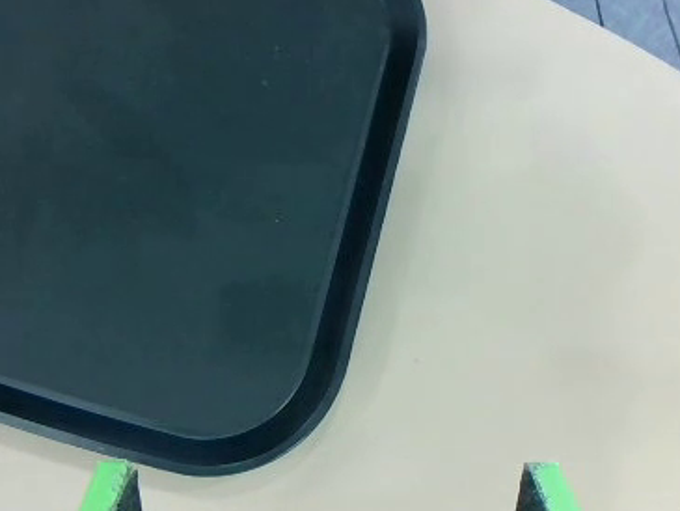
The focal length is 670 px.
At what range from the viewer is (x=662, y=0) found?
4.735ft

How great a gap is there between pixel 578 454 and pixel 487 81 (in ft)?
0.647

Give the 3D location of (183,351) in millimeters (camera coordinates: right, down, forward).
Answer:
(-66, 40, 278)

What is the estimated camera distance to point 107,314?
0.893 ft

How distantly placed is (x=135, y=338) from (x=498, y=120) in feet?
0.668

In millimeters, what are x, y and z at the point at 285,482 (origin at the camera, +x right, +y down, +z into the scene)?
(-24, 100, 286)

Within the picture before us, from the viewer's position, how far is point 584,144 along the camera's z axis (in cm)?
34.1

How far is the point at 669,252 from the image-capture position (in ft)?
1.141

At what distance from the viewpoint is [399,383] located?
0.994 ft

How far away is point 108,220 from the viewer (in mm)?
277

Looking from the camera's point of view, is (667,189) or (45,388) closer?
(45,388)

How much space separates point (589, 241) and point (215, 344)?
0.196 m

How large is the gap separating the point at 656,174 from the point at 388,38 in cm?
17.1

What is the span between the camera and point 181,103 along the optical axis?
290mm

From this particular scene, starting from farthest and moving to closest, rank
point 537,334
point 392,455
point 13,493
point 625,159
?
1. point 625,159
2. point 537,334
3. point 392,455
4. point 13,493

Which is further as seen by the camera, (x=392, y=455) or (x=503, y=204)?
(x=503, y=204)

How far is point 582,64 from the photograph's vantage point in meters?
0.347

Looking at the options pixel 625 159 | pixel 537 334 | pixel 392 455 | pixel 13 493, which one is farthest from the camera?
pixel 625 159

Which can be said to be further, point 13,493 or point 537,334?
point 537,334

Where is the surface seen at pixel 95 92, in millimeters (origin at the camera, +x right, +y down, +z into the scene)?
(-109, -73, 281)

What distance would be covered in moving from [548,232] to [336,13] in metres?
0.151

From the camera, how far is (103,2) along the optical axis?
0.286m

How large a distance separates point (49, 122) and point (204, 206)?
0.263 feet
